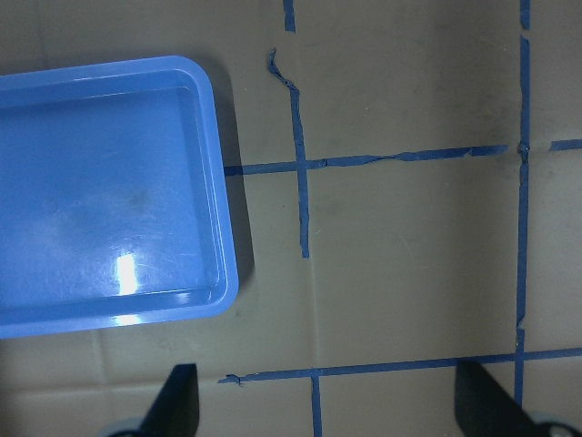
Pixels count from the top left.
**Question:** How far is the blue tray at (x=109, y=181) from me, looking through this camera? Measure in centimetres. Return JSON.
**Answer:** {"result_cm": 45.5}

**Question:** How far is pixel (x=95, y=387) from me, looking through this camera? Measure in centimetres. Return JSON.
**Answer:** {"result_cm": 49.9}

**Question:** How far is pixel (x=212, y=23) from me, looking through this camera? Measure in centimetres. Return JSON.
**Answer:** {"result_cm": 42.7}

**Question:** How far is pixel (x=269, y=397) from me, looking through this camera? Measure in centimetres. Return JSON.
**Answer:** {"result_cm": 50.1}

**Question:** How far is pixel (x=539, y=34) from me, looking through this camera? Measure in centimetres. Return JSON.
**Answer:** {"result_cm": 43.0}

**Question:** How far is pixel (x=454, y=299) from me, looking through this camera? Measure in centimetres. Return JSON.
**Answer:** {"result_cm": 47.9}

